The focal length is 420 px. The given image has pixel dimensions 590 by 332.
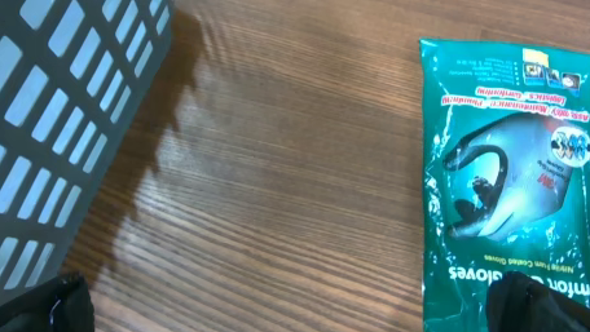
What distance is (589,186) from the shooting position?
11.84 inches

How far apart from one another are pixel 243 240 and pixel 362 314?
9.7 cm

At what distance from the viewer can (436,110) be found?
0.317m

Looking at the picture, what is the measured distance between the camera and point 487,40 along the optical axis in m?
0.354

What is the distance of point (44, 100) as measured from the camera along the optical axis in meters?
0.191

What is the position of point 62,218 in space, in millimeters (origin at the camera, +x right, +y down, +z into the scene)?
(-141, 32, 255)

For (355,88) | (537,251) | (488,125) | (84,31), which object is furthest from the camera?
(355,88)

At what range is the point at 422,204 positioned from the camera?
1.020 feet

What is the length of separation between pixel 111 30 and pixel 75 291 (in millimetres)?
179

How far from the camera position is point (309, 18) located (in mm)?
358

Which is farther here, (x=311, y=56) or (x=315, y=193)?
(x=311, y=56)

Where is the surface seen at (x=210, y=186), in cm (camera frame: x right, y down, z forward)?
(-6.3, 1.5, 31.5)

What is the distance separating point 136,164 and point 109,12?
13.1 cm

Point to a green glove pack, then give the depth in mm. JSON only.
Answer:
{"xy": [515, 197], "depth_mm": 298}

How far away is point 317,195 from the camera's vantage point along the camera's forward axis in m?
0.314

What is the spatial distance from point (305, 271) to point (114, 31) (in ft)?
0.646

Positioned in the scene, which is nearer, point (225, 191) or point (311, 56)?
point (225, 191)

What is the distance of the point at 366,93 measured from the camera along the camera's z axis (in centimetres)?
33.8
